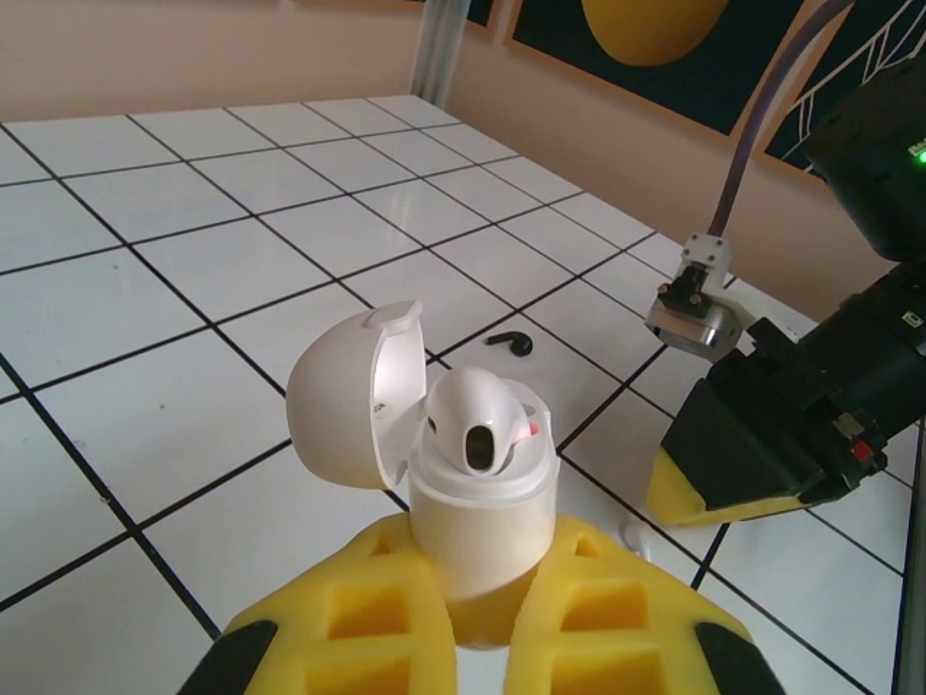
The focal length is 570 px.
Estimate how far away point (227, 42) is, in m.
0.578
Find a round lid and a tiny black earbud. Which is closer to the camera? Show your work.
Round lid: pixel (358, 382), depth ≈ 7.9 cm
Tiny black earbud: pixel (523, 346), depth ≈ 40.3 cm
Depths: 7.9 < 40.3
Answer: round lid
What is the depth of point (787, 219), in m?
0.629
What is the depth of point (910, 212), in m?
0.214
